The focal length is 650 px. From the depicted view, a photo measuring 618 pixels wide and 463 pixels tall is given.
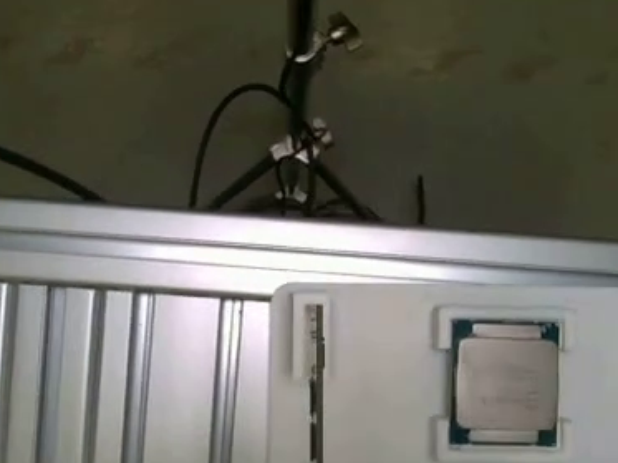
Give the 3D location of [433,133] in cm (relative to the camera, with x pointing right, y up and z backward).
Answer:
(22.0, 17.2, -120.5)

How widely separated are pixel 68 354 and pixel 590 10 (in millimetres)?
1246

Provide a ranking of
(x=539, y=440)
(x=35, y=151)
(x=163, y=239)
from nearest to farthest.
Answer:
(x=539, y=440)
(x=163, y=239)
(x=35, y=151)

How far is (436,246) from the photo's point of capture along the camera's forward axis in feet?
0.976

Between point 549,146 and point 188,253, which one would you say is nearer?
point 188,253

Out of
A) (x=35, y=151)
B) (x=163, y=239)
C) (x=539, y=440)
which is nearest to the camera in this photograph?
(x=539, y=440)

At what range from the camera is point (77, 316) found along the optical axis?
287mm

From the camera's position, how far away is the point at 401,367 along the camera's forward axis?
0.282m

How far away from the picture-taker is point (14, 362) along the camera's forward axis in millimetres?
282

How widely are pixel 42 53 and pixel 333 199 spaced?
60.9 cm

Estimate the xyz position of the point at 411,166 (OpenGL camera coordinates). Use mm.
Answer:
(181, 112, -1190)

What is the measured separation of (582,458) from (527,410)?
3.9 cm

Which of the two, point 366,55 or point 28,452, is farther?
point 366,55

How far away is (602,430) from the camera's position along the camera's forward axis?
0.282 meters

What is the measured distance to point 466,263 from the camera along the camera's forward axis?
299 millimetres

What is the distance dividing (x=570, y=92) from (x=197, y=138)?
677 mm

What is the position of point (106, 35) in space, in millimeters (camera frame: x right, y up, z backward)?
(-369, 354, -1208)

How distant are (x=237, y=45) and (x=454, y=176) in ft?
1.495

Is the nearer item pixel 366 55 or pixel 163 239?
pixel 163 239

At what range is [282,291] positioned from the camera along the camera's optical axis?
286mm

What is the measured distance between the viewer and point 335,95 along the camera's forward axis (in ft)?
3.974

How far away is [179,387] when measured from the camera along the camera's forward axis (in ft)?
0.936

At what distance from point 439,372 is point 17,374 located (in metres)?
0.188
